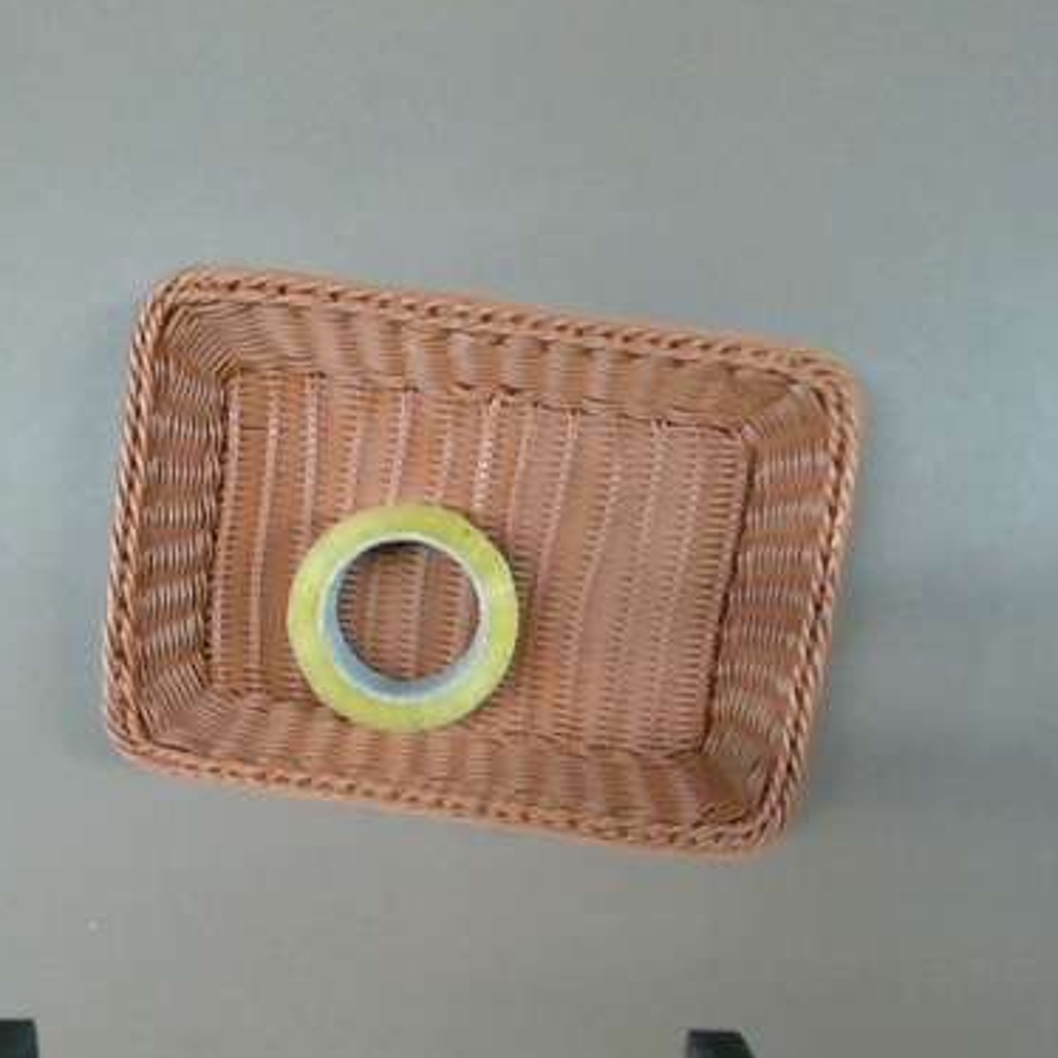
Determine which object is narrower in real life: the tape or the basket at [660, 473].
The tape.
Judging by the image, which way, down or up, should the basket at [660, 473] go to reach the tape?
Down.
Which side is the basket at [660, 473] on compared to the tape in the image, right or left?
Right.
